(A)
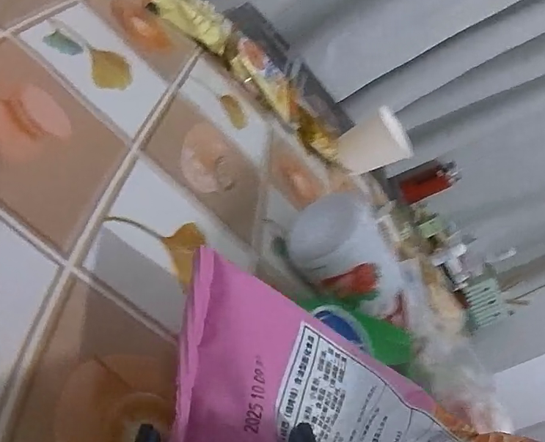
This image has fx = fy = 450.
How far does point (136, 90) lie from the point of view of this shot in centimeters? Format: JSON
{"estimate_cm": 26.9}

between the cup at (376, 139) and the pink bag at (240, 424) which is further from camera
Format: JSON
{"estimate": "cup"}

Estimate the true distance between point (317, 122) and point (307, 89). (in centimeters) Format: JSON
{"estimate_cm": 40.9}

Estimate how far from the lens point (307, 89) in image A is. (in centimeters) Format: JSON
{"estimate_cm": 90.0}

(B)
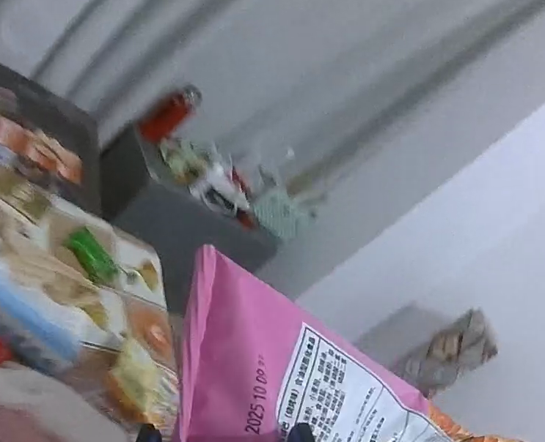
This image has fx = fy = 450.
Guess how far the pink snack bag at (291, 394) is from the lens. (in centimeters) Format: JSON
{"estimate_cm": 12.3}

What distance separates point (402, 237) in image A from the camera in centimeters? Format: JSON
{"estimate_cm": 57.0}

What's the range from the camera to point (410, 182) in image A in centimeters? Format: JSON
{"estimate_cm": 136.9}

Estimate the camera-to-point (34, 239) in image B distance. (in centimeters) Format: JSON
{"estimate_cm": 46.1}

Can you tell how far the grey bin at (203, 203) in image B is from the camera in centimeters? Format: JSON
{"estimate_cm": 118.5}

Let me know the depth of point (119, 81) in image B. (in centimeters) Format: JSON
{"estimate_cm": 110.6}

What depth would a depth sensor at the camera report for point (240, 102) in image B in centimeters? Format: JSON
{"estimate_cm": 137.5}

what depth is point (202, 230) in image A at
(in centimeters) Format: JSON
{"estimate_cm": 24.7}

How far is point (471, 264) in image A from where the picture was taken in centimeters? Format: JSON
{"estimate_cm": 143.9}

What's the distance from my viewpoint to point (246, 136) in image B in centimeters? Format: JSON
{"estimate_cm": 147.3}

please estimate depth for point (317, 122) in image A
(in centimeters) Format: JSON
{"estimate_cm": 52.3}

